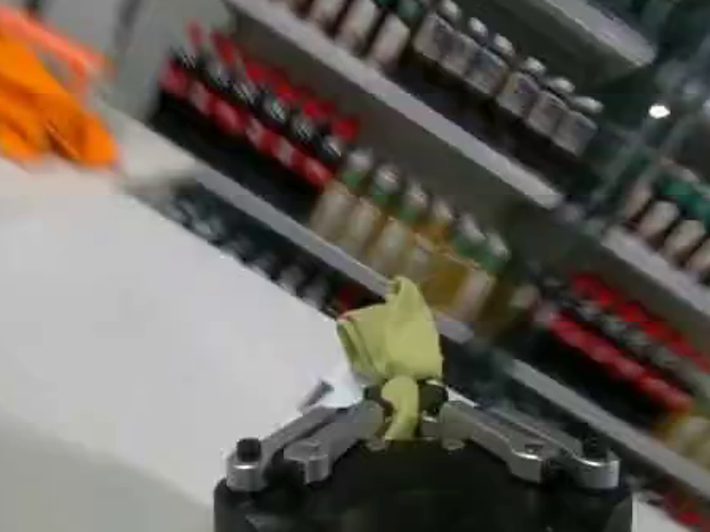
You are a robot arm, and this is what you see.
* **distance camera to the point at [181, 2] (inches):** 55
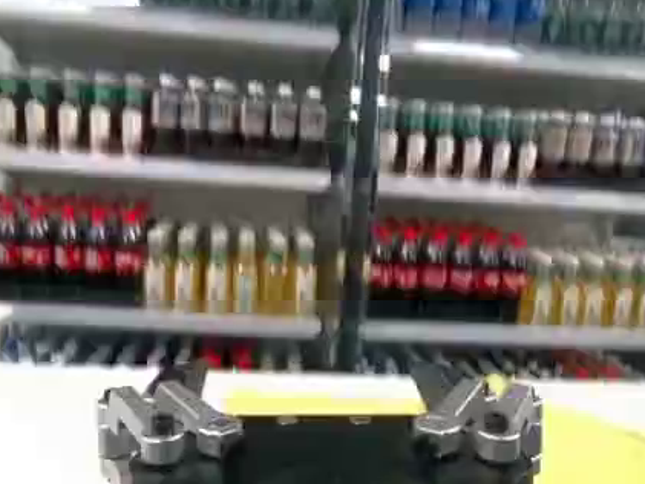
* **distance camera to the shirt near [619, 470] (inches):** 22
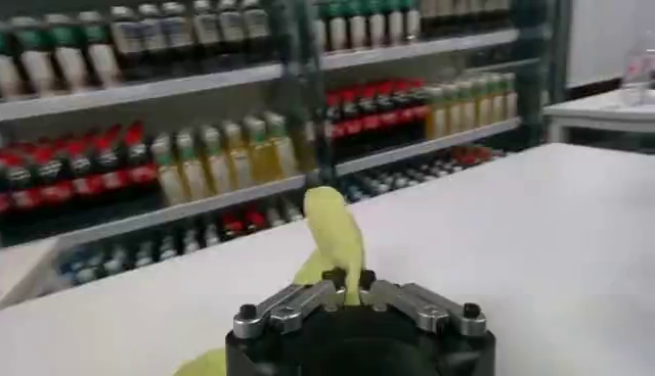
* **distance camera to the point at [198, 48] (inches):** 39
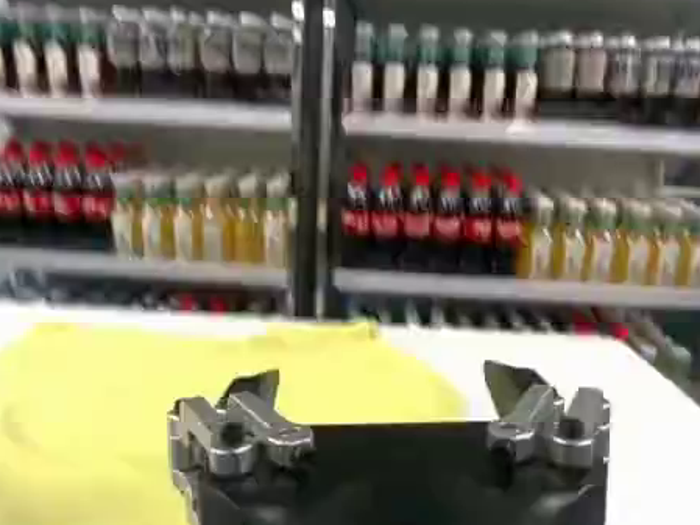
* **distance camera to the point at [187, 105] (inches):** 46
